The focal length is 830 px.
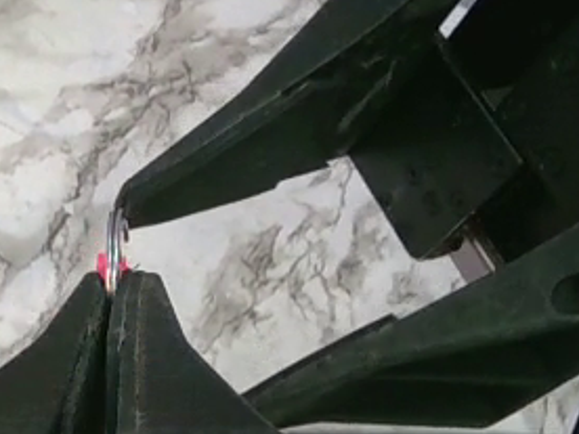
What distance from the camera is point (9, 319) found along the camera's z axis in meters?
0.424

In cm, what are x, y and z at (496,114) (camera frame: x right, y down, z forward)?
(4.9, -2.5, 20.8)

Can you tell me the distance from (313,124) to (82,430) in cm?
14.7

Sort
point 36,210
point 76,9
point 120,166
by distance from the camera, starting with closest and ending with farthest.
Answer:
point 36,210, point 120,166, point 76,9

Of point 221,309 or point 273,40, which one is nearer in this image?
point 221,309

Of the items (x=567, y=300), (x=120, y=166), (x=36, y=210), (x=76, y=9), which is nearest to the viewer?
(x=567, y=300)

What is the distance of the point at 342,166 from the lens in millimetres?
562

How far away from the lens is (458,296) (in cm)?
17.5

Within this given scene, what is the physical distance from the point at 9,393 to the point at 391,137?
0.545ft

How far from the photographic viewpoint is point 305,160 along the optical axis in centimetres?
23.2

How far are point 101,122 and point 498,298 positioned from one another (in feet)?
1.265

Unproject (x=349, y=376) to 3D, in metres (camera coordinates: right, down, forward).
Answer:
(0.012, 0.033, 0.178)

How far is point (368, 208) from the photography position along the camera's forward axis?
55.1 centimetres

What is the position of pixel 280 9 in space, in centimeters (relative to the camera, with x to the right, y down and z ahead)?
(-0.8, -15.8, 62.8)

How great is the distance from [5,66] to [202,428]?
48.3cm

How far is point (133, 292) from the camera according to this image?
12.8 centimetres

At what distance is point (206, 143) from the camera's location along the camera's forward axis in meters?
0.198

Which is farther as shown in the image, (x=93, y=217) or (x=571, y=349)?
(x=93, y=217)

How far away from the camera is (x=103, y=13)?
565 millimetres

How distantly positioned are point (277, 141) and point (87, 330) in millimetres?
111

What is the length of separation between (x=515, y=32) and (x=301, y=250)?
31.5 cm

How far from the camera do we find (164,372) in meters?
0.095

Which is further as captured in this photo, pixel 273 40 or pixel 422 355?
pixel 273 40
